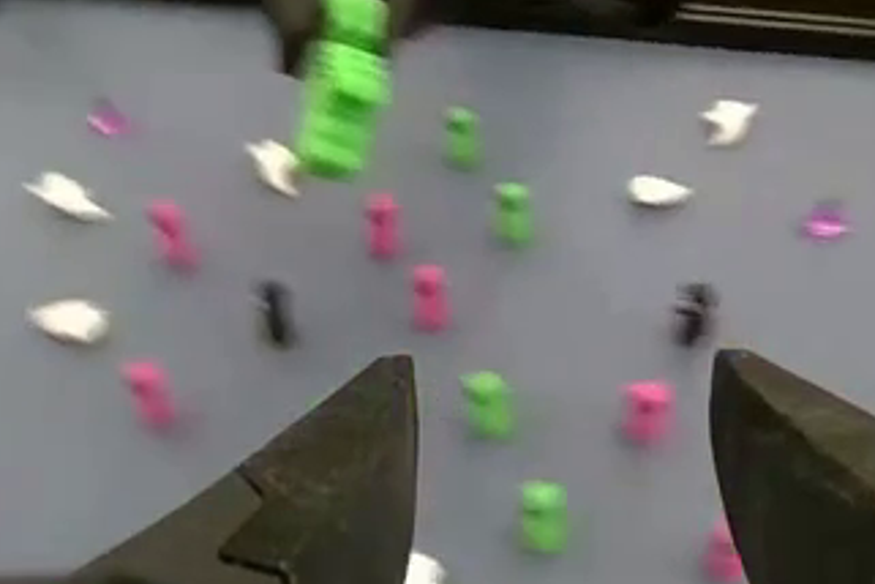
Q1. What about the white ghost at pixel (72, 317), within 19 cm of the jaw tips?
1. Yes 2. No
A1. 2.

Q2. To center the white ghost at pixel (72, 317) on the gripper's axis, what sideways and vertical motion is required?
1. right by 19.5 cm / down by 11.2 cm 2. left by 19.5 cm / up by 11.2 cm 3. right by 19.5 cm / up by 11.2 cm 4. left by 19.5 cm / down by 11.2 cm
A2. 4.

